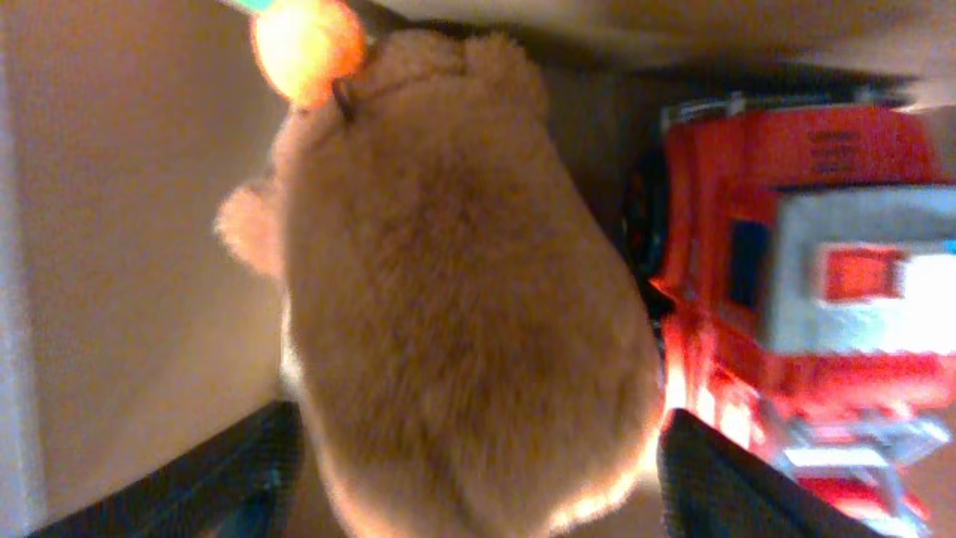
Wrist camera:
Q1. Which vertical adjustment, up or down in the camera picture, aims the jaws straight at the brown plush?
A1. up

